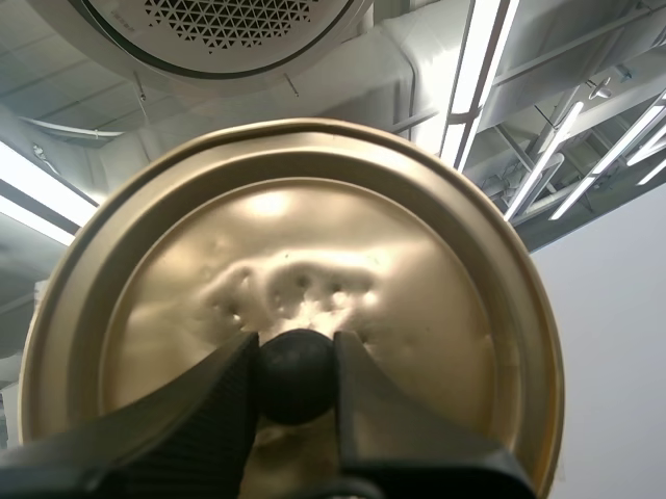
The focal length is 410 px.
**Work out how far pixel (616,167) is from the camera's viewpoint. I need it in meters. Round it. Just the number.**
3.60

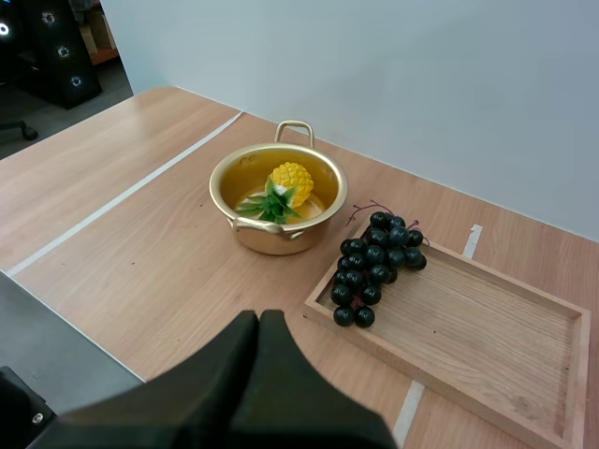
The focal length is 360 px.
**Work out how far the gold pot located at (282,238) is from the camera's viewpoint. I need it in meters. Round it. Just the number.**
0.39

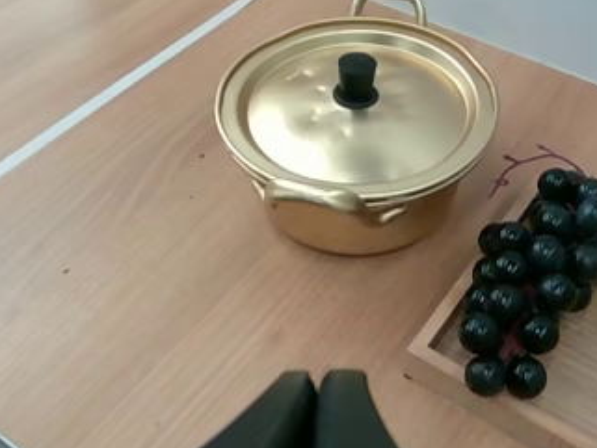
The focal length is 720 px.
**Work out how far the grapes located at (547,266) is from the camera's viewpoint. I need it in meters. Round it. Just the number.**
0.36

